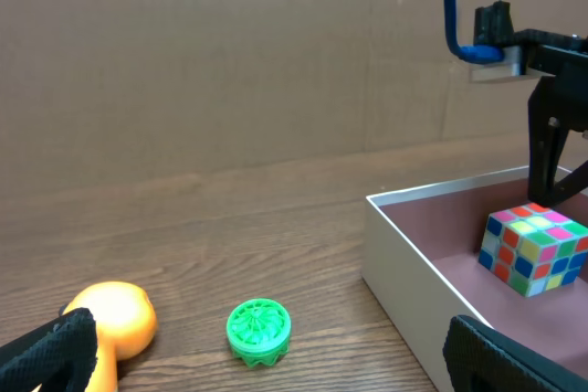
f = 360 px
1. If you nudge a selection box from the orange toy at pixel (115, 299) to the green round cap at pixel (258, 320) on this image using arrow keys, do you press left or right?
right
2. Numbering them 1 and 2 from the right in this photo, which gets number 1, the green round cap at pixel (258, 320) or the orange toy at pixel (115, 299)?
the green round cap
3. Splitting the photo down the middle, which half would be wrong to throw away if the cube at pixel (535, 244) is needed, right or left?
right
